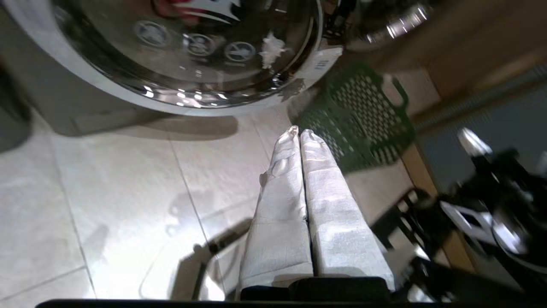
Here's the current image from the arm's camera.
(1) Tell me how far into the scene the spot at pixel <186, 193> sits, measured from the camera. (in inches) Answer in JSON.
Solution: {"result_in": 38.9}
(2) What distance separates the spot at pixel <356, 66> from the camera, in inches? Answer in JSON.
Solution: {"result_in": 42.9}
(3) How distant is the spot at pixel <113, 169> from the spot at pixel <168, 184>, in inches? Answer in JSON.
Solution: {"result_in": 7.2}
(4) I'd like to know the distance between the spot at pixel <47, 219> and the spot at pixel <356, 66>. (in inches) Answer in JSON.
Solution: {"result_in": 45.9}
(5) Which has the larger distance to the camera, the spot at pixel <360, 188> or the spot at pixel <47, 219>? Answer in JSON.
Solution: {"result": "spot at pixel <360, 188>"}
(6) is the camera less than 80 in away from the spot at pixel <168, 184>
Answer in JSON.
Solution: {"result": true}
